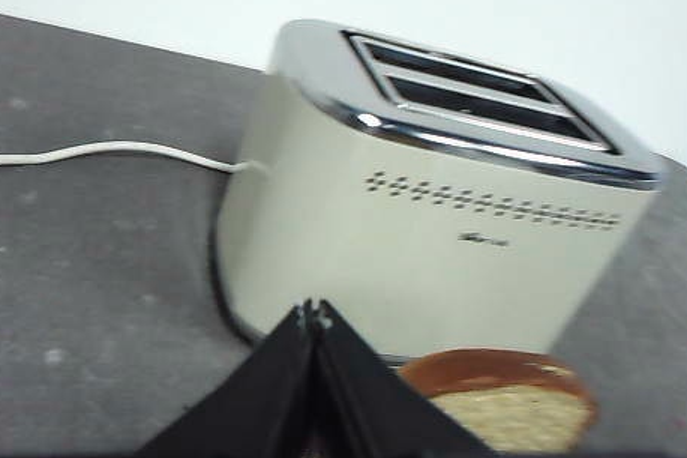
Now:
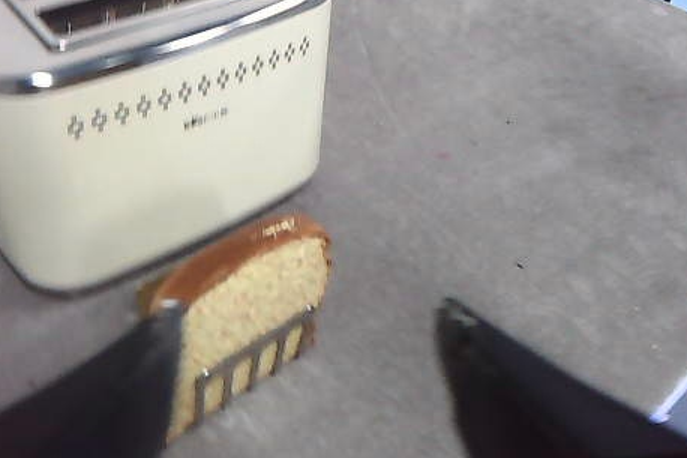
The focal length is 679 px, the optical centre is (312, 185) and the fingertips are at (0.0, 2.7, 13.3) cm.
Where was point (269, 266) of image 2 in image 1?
[525, 408]
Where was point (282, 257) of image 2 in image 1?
[543, 406]
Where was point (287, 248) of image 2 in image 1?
[554, 398]
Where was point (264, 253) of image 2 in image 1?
[533, 388]
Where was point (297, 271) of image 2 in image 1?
[545, 434]
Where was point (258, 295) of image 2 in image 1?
[494, 434]
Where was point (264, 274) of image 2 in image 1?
[516, 414]
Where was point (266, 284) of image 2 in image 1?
[508, 427]
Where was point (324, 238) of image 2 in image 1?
[594, 412]
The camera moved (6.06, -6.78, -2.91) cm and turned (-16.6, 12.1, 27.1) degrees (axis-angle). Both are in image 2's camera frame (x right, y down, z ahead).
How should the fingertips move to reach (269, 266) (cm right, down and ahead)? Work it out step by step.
Match in image 1: (525, 408)
Lens distortion: small
Corrected for the turn = (525, 408) rotated by (16.6, -12.1, -27.1) degrees = (402, 126)
Shift in y = 126 - 266 = -140 px
Pixels from centre = 126 - 185 = -59 px
Depth = (focal length × move down - pixels from centre × move ahead) / shift = (679 × (-6.78) - (-59) × (-2.91)) / (-140) = (-4603.62 - 171.69) / (-140) = -4775.31 / (-140) = 34.1 cm
Right of the camera = (x - centre x) × depth / focal length = (269 - 312) × 34.1 / 679 = -2.2 cm
Down from the camera = (y - centre y) × depth / focal length = (266 - 185) × 34.1 / 679 = 4.1 cm
From the fingertips = (right, down, depth) - fingertips = (-2.2, 4.1, 34.1) - (0.0, 2.7, 13.3) = (-2.2, 1.4, 20.8) cm
Between the fingers? no
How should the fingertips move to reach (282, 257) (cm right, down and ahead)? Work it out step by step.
Match in image 1: (543, 406)
Lens distortion: small
Corrected for the turn = (543, 406) rotated by (16.6, -12.1, -27.1) degrees = (416, 117)
Shift in y = 117 - 257 = -140 px
Pixels from centre = 117 - 185 = -68 px
Depth = (focal length × move down - pixels from centre × move ahead) / shift = (679 × (-6.78) - (-68) × (-2.91)) / (-140) = (-4603.62 - 197.88) / (-140) = -4801.5 / (-140) = 34.3 cm
Right of the camera = (x - centre x) × depth / focal length = (282 - 312) × 34.3 / 679 = -1.5 cm
Down from the camera = (y - centre y) × depth / focal length = (257 - 185) × 34.3 / 679 = 3.6 cm
From the fingertips = (right, down, depth) - fingertips = (-1.5, 3.6, 34.3) - (0.0, 2.7, 13.3) = (-1.5, 0.9, 21.0) cm
Between the fingers? no
